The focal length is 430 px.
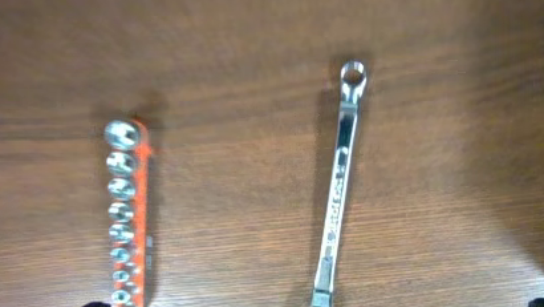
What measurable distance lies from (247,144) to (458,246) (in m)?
0.139

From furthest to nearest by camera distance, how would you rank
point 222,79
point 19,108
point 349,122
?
point 19,108 → point 222,79 → point 349,122

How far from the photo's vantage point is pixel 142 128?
10.09 inches

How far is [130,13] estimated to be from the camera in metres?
0.262

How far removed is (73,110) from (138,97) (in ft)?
0.135

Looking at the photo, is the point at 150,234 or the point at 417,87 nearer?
the point at 417,87

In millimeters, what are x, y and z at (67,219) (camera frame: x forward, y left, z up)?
(280, 125, -41)

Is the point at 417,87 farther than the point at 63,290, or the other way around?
the point at 63,290

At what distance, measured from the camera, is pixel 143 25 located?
0.262m

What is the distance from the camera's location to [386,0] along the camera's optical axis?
0.239 m

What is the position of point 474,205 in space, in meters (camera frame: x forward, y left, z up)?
(0.240, -0.119, -0.030)

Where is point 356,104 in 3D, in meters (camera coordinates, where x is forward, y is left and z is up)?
(0.237, -0.047, 0.027)

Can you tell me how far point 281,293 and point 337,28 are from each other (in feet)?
0.526

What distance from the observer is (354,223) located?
252mm

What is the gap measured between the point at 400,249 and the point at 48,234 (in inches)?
8.56

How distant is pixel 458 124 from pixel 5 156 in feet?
0.894

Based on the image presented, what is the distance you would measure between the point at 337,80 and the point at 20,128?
0.635 feet

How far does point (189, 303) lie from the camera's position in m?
0.273

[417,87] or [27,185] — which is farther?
[27,185]

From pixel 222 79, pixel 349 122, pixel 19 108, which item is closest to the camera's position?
pixel 349 122

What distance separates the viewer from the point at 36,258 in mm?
286

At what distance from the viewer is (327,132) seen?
9.84 inches

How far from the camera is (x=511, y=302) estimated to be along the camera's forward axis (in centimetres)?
24.1
